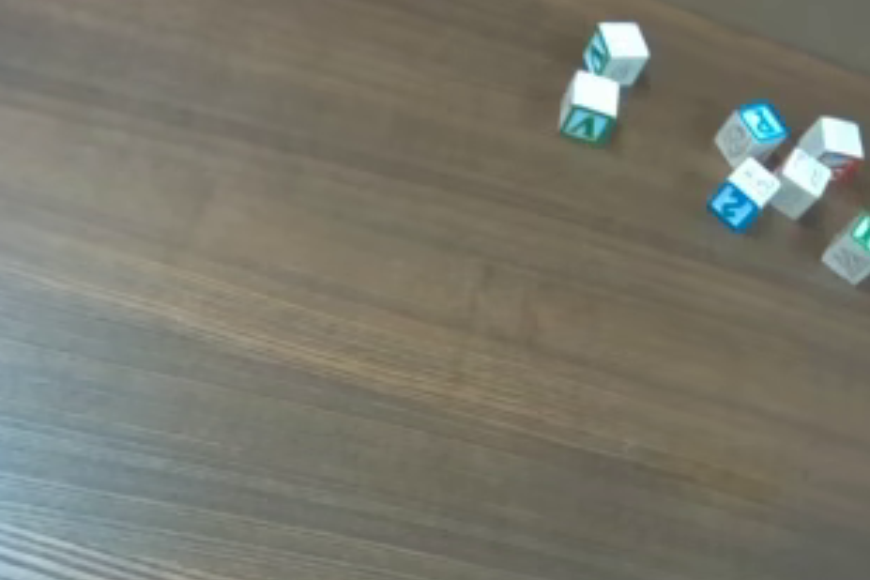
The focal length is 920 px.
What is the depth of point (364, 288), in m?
0.523
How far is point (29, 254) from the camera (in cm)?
47.9
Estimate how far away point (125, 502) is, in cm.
44.0
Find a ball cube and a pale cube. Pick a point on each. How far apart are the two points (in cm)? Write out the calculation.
Ball cube: pixel (595, 94), depth ≈ 59.1 cm
Pale cube: pixel (750, 136), depth ≈ 61.6 cm
Difference in the image plane ≈ 11.1 cm
Depth difference = 61.6 - 59.1 = 2.5 cm
Distance = √(difference in the image plane² + depth difference²) = √(11.1² + 2.5²) = 11.4 cm
